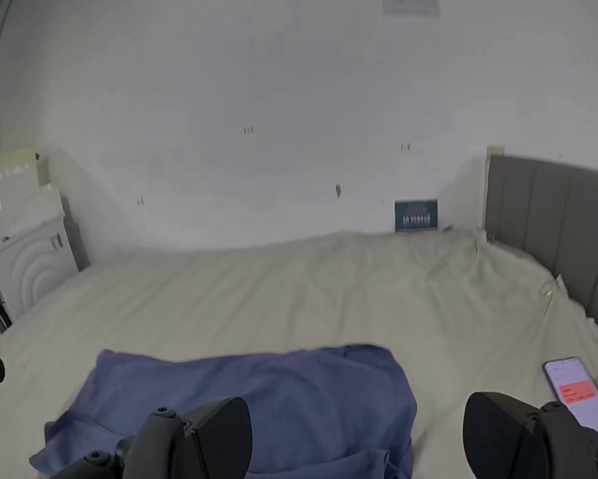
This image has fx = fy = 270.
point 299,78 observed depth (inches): 38
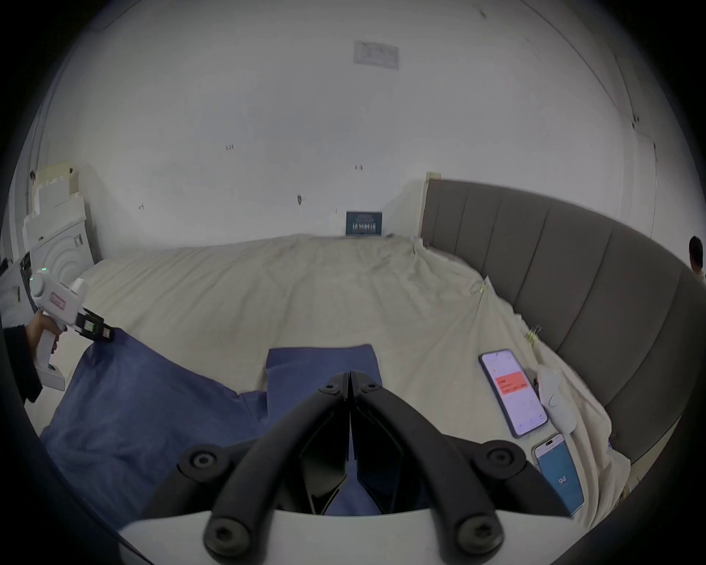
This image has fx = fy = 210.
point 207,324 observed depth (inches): 14
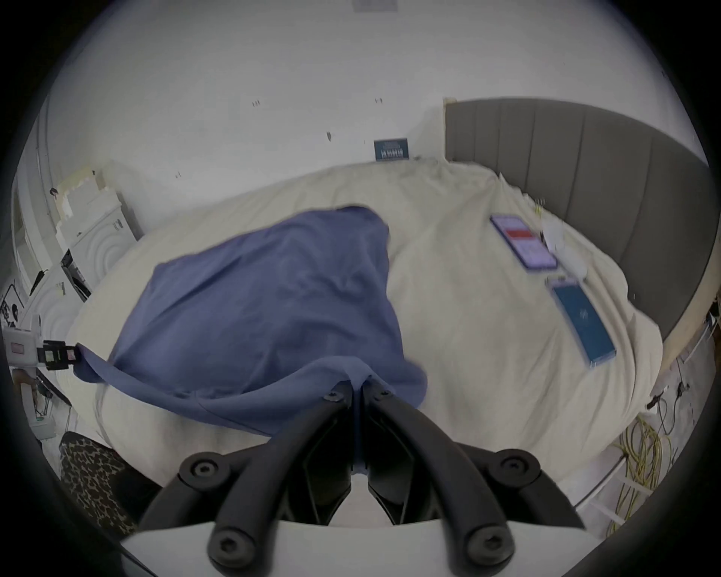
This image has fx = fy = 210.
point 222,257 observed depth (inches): 16
